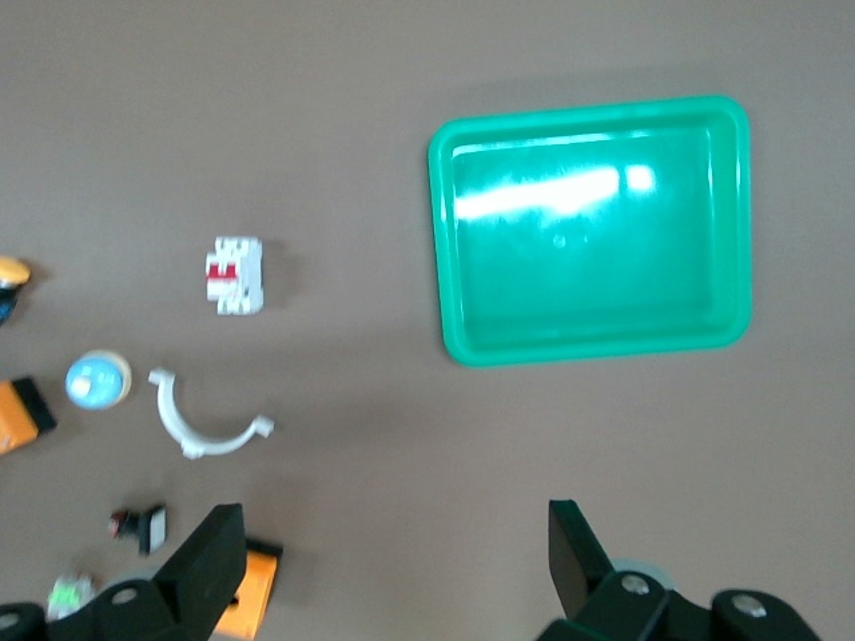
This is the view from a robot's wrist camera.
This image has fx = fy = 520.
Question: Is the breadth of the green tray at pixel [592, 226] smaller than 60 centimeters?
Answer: Yes

